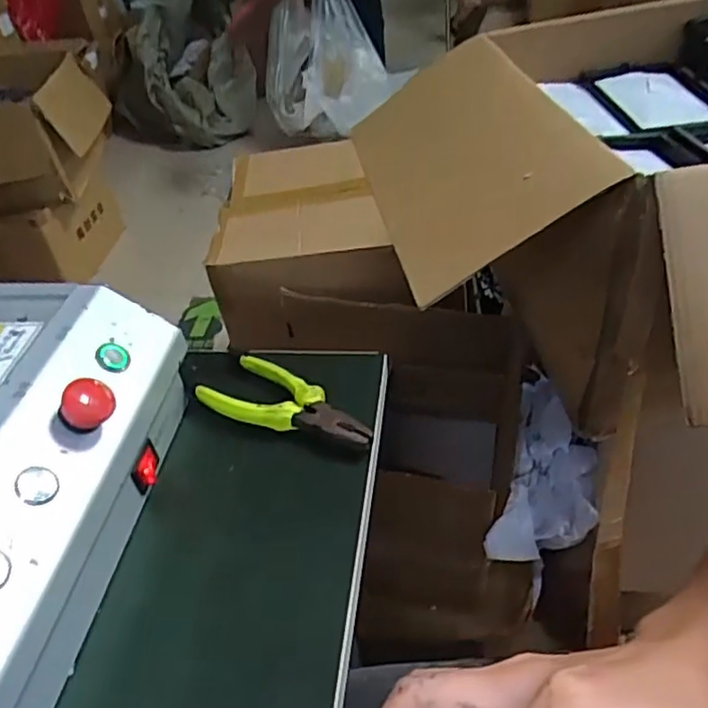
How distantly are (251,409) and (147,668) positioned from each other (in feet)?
0.600

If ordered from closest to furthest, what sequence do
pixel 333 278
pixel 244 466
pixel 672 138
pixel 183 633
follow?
pixel 183 633 < pixel 244 466 < pixel 672 138 < pixel 333 278

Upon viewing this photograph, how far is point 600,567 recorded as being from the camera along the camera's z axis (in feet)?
2.211

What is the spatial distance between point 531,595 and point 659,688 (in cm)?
66.7

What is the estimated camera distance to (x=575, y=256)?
1.661 ft

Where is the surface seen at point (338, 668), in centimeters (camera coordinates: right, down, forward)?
(-0.9, 17.5, 35.3)

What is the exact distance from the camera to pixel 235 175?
52.24 inches

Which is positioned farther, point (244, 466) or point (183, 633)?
point (244, 466)

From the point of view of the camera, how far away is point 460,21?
2165mm

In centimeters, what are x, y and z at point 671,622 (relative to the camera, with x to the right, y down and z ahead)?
(14.1, 11.9, 28.1)

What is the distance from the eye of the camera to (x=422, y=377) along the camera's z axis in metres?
1.029

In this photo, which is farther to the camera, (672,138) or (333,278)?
(333,278)

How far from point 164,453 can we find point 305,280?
0.619m

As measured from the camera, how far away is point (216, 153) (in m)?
2.722

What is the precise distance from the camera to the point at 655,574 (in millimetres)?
671

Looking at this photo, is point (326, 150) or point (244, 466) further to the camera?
point (326, 150)

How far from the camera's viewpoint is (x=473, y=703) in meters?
0.236

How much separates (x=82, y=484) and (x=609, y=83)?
67.3cm

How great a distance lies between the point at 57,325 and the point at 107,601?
0.580ft

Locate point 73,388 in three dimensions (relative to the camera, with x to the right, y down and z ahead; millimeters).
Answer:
(-160, 20, 362)

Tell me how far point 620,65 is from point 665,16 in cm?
6.2

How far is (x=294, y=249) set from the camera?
3.919 feet

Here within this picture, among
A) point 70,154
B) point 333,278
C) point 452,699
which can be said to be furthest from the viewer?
point 70,154
